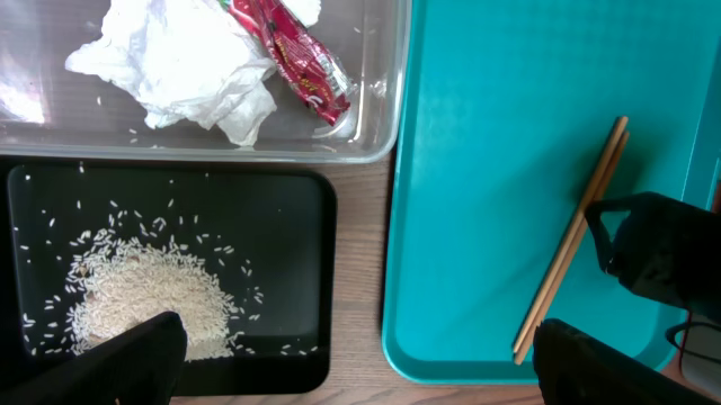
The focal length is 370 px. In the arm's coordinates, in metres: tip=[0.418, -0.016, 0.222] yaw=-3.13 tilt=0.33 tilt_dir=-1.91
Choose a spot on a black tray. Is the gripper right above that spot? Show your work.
Black tray: at (286, 225)
Spot straight below the gripper: (329, 205)
Gap right in the picture ≈ -0.037 m
Gap up in the picture ≈ -0.018 m
Picture right, in the arm's axes = (cos(yaw), sin(yaw)) = (cos(-3.13), sin(-3.13)) = (-1.000, -0.012)
Picture up, in the arm's axes = (-sin(yaw), cos(yaw)) = (0.012, -1.000)
Move = gap right · picture right + gap up · picture up = -0.037 · (-1.000, -0.012) + (-0.018) · (0.012, -1.000) = (0.037, 0.018) m
Target = tip + move = (0.418, -0.016) + (0.037, 0.018) = (0.455, 0.002) m
Length of the move = √(0.037² + 0.018²) = 0.041 m
Lined up (within 0.02 m)? 0.041 ≥ 0.02, so no
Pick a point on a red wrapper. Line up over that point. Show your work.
Red wrapper: at (295, 59)
Spot straight below the gripper: (329, 205)
Gap right in the picture ≈ -0.025 m
Gap up in the picture ≈ 0.112 m
Picture right, in the arm's axes = (cos(yaw), sin(yaw)) = (cos(-3.13), sin(-3.13)) = (-1.000, -0.012)
Picture up, in the arm's axes = (-sin(yaw), cos(yaw)) = (0.012, -1.000)
Move = gap right · picture right + gap up · picture up = -0.025 · (-1.000, -0.012) + 0.112 · (0.012, -1.000) = (0.026, -0.112) m
Target = tip + move = (0.418, -0.016) + (0.026, -0.112) = (0.444, -0.128) m
Length of the move = √(0.026² + (-0.112)²) = 0.115 m
Lined up before the move (within 0.02 m)? 0.115 ≥ 0.02, so no
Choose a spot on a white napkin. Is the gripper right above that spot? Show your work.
White napkin: at (180, 62)
Spot straight below the gripper: (329, 205)
Gap right in the picture ≈ -0.100 m
Gap up in the picture ≈ 0.104 m
Picture right, in the arm's axes = (cos(yaw), sin(yaw)) = (cos(-3.13), sin(-3.13)) = (-1.000, -0.012)
Picture up, in the arm's axes = (-sin(yaw), cos(yaw)) = (0.012, -1.000)
Move = gap right · picture right + gap up · picture up = -0.100 · (-1.000, -0.012) + 0.104 · (0.012, -1.000) = (0.101, -0.103) m
Target = tip + move = (0.418, -0.016) + (0.101, -0.103) = (0.519, -0.119) m
Length of the move = √(0.101² + (-0.103)²) = 0.144 m
Lined up (within 0.02 m)? 0.144 ≥ 0.02, so no
